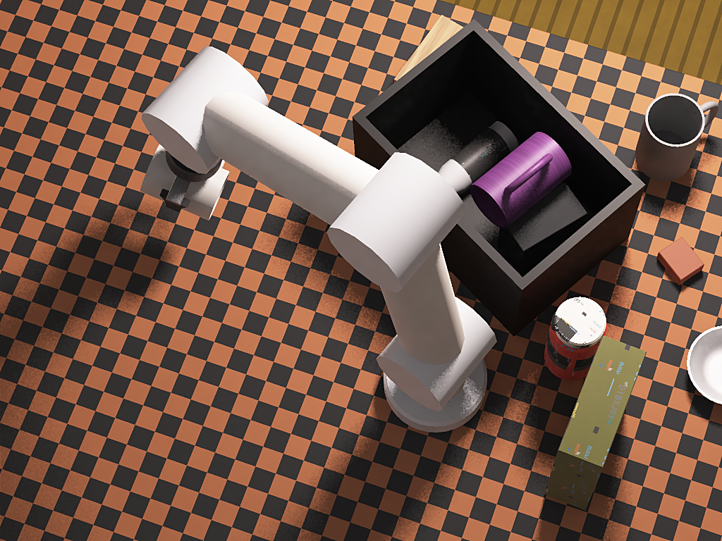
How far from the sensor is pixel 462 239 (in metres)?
2.100

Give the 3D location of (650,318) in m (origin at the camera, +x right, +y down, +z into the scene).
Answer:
(0.363, 0.060, 2.206)

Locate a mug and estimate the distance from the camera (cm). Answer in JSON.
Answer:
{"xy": [672, 129], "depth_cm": 228.5}

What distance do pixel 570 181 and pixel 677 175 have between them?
0.142m

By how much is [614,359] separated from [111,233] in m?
0.689

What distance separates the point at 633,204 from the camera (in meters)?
2.121

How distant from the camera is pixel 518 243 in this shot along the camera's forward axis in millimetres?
2141

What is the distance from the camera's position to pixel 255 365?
7.208ft

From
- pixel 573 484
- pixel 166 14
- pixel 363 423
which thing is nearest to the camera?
pixel 573 484

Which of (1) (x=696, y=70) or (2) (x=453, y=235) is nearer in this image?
(2) (x=453, y=235)

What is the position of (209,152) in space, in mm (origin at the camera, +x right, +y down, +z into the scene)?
(-166, -129, 1925)

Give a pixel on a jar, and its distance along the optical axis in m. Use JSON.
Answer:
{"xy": [574, 338], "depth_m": 2.054}

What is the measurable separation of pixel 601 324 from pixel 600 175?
0.201m

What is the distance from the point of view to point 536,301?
214.0 centimetres

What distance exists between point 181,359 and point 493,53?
544 mm

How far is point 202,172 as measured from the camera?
196.3 cm

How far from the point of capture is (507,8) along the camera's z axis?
11.037 ft

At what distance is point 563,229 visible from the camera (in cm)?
215.3

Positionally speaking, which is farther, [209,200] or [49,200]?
[49,200]
